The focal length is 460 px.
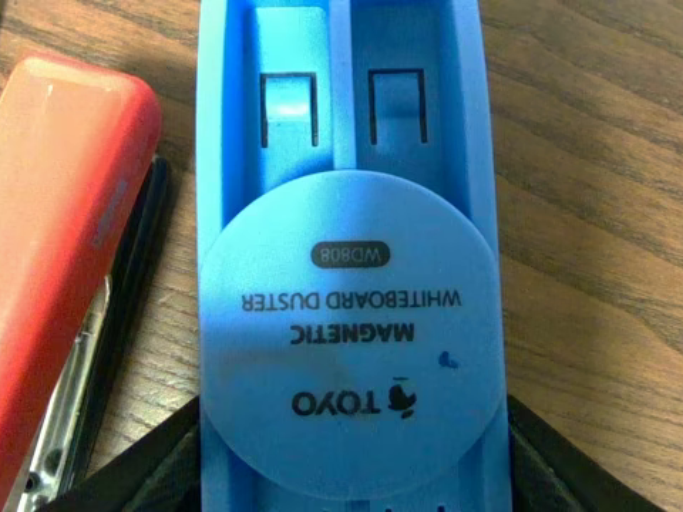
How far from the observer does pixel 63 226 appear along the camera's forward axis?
73 mm

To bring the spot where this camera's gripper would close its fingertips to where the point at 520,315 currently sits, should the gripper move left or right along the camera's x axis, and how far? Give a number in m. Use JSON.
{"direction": "right", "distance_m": 0.039}

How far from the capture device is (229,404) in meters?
0.074

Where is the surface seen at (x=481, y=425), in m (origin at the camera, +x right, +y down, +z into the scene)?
(0.023, 0.027, 0.074)

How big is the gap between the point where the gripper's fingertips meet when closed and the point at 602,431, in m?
0.058

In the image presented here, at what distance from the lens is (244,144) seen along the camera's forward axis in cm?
8.7

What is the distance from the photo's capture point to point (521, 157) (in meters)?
0.106

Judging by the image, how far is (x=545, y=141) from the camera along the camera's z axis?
106 mm

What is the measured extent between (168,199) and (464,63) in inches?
2.71

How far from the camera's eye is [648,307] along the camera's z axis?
0.103m

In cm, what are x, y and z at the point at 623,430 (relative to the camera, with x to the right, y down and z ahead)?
(6.3, 3.9, 10.1)

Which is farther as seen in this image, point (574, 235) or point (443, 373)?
point (574, 235)

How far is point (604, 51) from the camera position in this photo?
0.108 meters

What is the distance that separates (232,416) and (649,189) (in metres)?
0.103

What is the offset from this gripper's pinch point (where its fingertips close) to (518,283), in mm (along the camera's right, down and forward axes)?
(39, -28, 8)

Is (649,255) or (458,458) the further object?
(649,255)

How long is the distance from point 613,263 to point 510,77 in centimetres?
5.0

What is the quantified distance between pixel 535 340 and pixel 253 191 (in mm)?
69

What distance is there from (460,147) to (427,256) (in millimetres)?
22

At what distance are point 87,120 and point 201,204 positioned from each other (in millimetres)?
22

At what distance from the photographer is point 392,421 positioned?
0.240 feet

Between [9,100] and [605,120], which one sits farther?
[605,120]

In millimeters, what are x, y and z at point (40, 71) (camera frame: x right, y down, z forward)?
(-50, -31, 77)

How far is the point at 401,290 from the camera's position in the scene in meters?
0.075
